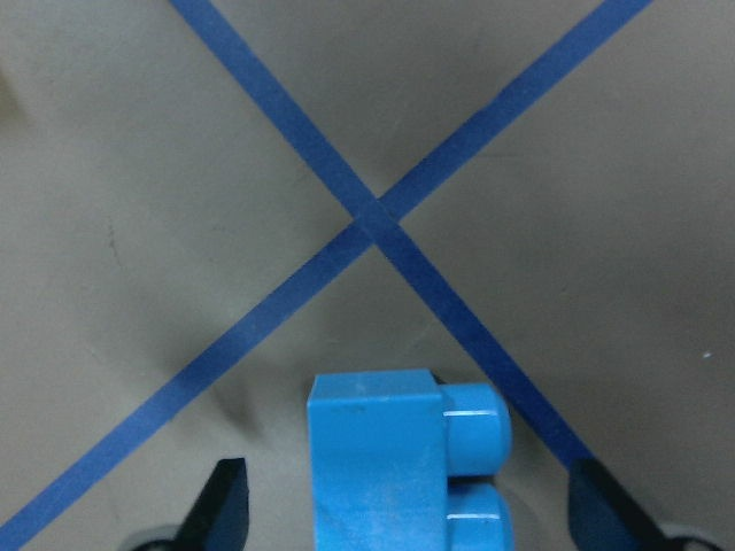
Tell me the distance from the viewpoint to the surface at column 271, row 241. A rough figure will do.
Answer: roughly 17 cm
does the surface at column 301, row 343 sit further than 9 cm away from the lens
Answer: yes
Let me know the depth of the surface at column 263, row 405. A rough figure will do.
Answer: roughly 18 cm
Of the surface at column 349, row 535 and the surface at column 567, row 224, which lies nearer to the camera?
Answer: the surface at column 349, row 535
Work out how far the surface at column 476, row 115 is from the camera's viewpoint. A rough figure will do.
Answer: roughly 17 cm
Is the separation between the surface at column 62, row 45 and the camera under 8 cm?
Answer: no
